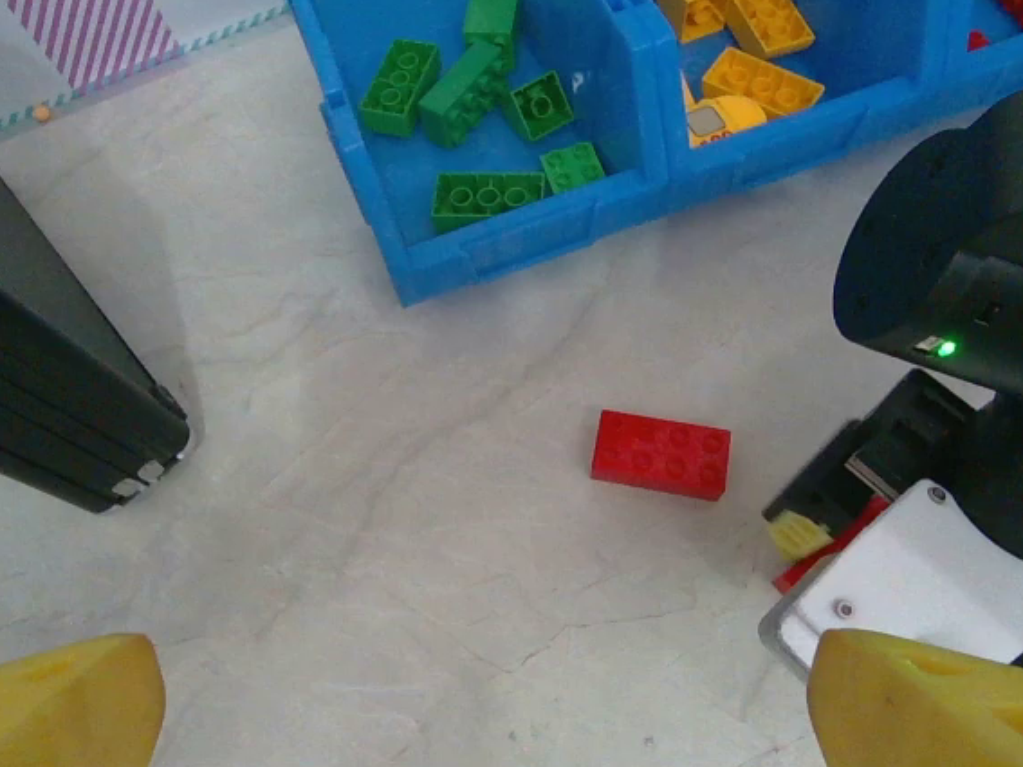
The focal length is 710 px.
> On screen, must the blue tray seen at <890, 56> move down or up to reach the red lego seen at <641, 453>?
down
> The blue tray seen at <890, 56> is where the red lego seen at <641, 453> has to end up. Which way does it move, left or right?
right
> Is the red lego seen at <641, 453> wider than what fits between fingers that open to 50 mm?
No
